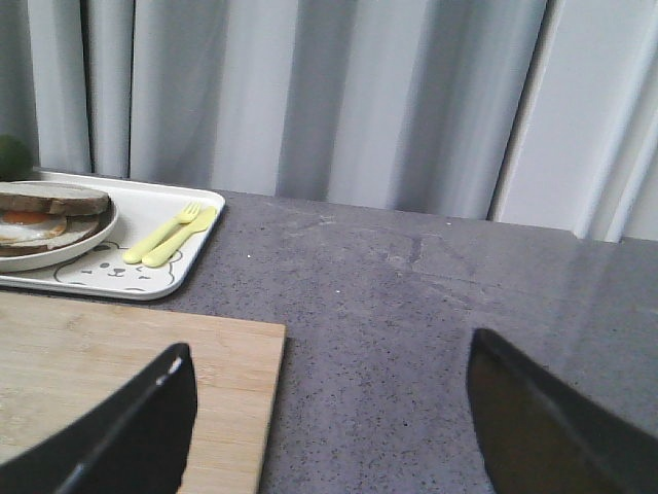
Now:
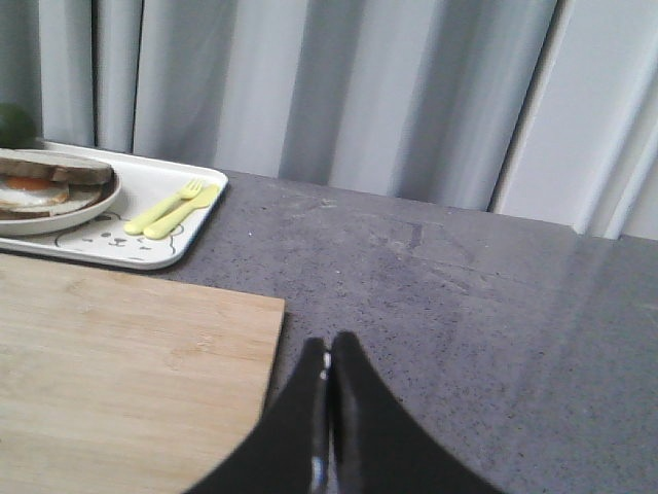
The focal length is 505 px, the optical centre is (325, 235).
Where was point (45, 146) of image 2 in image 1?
[42, 176]
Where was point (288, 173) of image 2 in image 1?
[285, 190]
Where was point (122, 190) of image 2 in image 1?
[120, 218]
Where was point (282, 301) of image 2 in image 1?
[282, 326]
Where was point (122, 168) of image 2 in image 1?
[119, 195]
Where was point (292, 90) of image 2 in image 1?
[285, 108]
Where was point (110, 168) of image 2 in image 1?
[106, 196]
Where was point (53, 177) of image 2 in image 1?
[50, 210]
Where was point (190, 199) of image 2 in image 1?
[188, 223]
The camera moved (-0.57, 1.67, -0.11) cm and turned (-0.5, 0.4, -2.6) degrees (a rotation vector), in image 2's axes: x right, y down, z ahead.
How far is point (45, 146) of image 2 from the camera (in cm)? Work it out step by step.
Same point in image 1: (42, 176)
Lens distortion: small
Corrected for the turn = (42, 176) rotated by (0.5, -0.4, 2.6) degrees = (40, 158)
Parallax in y = 158 - 146 = 12 px
Pixels from centre = 158 - 235 = -77 px
Depth = (focal length * move down - pixels from centre * move ahead) / parallax = (505 * 1.67 - (-77) * (-0.11)) / 12 = (843.35 - 8.47) / 12 = 834.88 / 12 = 69.6 cm
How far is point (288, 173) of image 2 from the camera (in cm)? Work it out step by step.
Same point in image 1: (285, 190)
Lens distortion: small
Corrected for the turn = (285, 190) rotated by (0.5, -0.4, 2.6) degrees = (284, 184)
Parallax in y = 184 - 173 = 11 px
Pixels from centre = 184 - 235 = -51 px
Depth = (focal length * move down - pixels from centre * move ahead) / parallax = (505 * 1.67 - (-51) * (-0.11)) / 11 = (843.35 - 5.61) / 11 = 837.74 / 11 = 76.2 cm
